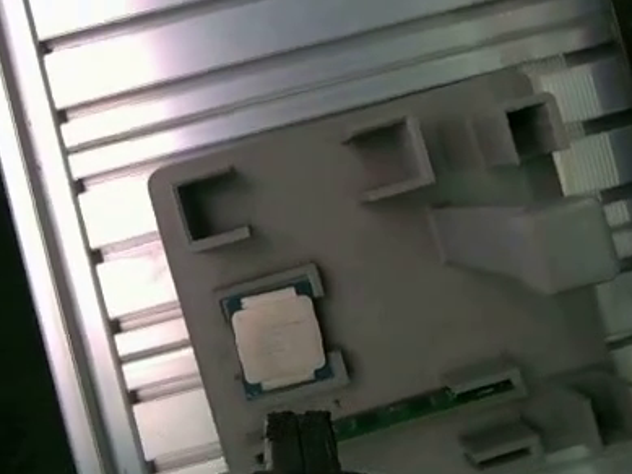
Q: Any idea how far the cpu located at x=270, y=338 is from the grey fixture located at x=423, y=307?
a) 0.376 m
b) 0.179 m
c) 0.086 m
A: c
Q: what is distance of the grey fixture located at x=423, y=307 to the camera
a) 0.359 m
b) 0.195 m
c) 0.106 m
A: a
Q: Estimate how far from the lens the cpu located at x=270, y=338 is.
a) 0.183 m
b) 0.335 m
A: b
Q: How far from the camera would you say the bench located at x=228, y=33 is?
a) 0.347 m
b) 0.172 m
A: a
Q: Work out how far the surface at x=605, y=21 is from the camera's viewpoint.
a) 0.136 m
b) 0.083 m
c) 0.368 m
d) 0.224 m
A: c
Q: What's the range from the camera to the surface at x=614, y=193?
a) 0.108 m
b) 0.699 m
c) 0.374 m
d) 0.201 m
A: c
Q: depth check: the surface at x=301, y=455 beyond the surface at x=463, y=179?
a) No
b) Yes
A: a
